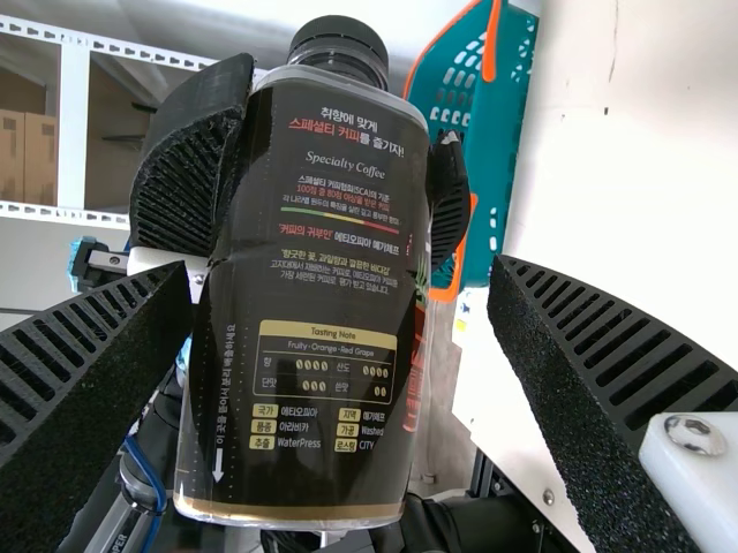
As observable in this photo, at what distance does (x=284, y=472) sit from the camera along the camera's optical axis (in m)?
0.087

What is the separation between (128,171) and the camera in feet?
4.537

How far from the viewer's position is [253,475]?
0.087 meters

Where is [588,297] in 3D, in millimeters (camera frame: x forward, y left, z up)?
(89, -43, -4)

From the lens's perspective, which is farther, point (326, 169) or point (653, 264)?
point (653, 264)

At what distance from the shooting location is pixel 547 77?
1.590 ft

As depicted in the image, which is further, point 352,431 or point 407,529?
point 407,529

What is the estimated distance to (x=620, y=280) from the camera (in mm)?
370

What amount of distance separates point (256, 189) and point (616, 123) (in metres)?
0.387

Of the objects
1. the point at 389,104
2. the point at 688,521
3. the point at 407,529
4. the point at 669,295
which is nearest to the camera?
the point at 688,521

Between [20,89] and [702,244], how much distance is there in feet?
5.971

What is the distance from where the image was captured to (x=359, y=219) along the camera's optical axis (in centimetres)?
11.1

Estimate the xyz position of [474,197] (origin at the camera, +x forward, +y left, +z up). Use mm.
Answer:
(509, -118, 88)

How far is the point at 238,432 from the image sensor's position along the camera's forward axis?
8.9 cm

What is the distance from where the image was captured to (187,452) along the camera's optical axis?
0.326ft

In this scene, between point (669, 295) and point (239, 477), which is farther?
point (669, 295)

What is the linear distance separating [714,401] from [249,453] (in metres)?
0.078

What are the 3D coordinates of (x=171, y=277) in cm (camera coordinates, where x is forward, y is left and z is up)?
(10.3, 4.5, 0.0)

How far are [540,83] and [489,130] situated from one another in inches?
2.84

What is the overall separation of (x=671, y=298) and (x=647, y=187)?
90mm

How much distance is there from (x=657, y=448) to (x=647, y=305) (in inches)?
13.25

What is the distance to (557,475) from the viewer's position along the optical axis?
41.9 centimetres

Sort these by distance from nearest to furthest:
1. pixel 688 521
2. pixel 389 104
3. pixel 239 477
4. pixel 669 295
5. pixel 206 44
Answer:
pixel 688 521
pixel 239 477
pixel 389 104
pixel 669 295
pixel 206 44
